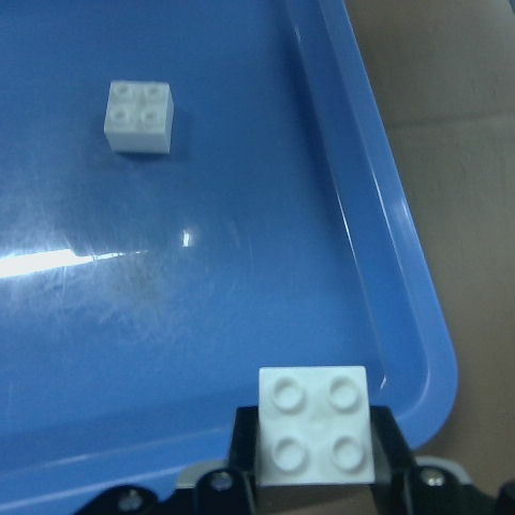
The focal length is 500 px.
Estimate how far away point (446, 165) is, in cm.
29.0
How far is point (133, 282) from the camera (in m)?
0.255
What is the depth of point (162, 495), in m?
0.197
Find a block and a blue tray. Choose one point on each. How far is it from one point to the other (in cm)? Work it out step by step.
Block: pixel (314, 428), depth ≈ 14.0 cm
Blue tray: pixel (115, 294), depth ≈ 25.2 cm
Difference across the image ≈ 9.7 cm
Depth difference = 25.2 − 14.0 = 11.2 cm
Straight-line distance = √(difference across the image² + depth difference²) = √(9.7² + 11.2²) = 14.8 cm
